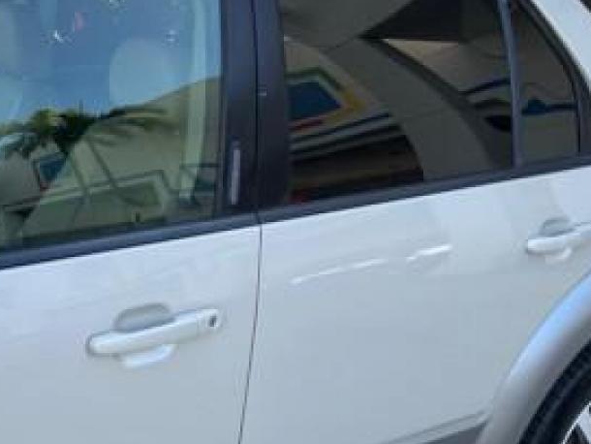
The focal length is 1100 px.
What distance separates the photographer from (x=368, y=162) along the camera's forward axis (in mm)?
2392

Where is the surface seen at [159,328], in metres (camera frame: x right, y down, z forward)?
(-0.25, 0.19, 1.99)

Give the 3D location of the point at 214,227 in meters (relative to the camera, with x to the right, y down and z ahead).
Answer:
(-0.16, 0.01, 2.10)

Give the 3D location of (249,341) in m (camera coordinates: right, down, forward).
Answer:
(-0.09, 0.23, 2.15)

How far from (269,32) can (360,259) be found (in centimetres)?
51

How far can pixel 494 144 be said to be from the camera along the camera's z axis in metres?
2.69

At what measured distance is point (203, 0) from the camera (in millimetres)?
2158

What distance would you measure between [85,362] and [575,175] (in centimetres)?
146

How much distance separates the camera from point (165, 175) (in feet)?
6.82

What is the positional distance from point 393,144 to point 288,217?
38 cm

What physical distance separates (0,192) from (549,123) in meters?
1.49

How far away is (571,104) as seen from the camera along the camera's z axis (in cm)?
287

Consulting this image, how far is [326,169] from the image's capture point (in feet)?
7.54

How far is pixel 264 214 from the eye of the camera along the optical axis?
218cm

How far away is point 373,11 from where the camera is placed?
247 cm

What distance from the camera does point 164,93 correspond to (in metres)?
2.10

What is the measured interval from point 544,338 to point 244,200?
3.35ft

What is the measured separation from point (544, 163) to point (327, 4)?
76 centimetres
